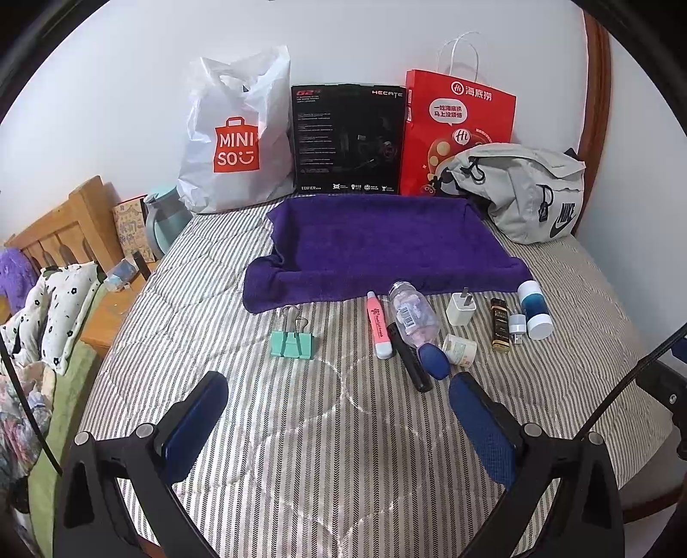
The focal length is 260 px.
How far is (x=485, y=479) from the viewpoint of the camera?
0.165m

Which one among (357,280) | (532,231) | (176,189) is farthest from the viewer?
(176,189)

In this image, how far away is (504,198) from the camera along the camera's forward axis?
37.6 cm

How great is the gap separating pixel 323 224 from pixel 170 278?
26.8 cm

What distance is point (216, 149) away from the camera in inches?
15.20

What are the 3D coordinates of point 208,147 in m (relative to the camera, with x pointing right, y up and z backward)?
(-0.243, 0.279, -0.388)

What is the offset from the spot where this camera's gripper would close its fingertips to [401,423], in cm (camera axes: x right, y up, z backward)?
(5.6, -7.7, -8.2)

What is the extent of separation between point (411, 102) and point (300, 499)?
0.574m

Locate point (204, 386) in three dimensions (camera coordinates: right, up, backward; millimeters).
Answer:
(-52, -34, -89)

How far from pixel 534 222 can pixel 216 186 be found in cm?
59.5

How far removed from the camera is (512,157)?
32.5 cm

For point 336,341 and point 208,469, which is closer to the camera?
point 208,469

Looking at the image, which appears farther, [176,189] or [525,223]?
[176,189]

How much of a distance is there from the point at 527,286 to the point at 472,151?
0.254 metres

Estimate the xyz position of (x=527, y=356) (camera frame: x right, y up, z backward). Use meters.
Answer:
(0.223, -0.070, -0.250)

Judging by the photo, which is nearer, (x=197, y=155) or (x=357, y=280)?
(x=357, y=280)

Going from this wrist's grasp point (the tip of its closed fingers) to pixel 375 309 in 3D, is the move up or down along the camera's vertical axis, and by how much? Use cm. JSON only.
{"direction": "up", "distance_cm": 2.2}

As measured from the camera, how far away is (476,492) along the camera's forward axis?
0.158 m

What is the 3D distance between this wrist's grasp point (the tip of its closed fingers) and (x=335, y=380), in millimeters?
122

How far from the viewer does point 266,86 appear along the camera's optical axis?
1.136 ft

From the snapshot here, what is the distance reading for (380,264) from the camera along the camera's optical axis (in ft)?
1.174

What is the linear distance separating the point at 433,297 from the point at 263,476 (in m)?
0.275

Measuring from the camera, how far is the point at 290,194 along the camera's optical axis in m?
0.527

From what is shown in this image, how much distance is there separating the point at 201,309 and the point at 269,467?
0.216m

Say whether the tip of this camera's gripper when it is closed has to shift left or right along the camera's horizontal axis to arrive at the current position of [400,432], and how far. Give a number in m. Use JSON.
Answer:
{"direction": "right", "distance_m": 0.054}

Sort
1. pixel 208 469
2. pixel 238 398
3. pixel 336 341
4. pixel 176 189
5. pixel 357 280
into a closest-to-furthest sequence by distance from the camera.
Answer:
pixel 208 469 < pixel 238 398 < pixel 336 341 < pixel 357 280 < pixel 176 189

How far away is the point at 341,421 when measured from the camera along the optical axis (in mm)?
216
